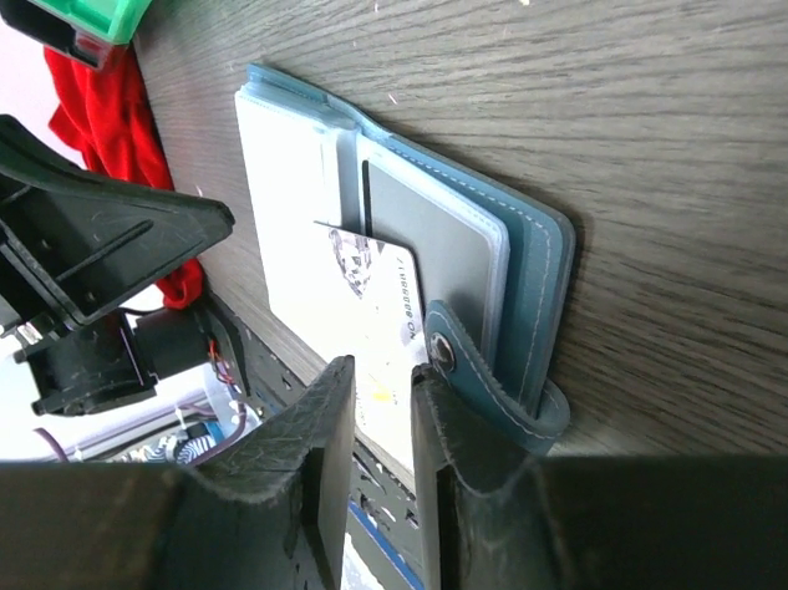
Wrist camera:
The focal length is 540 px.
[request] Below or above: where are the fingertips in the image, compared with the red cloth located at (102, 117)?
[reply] In the image, the fingertips are below the red cloth located at (102, 117).
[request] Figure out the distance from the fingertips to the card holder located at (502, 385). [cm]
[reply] Around 3.8 cm, I'd say.
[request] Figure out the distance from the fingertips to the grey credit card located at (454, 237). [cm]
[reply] Around 4.8 cm, I'd say.
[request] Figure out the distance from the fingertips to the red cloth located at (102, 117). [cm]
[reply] Around 39.9 cm, I'd say.
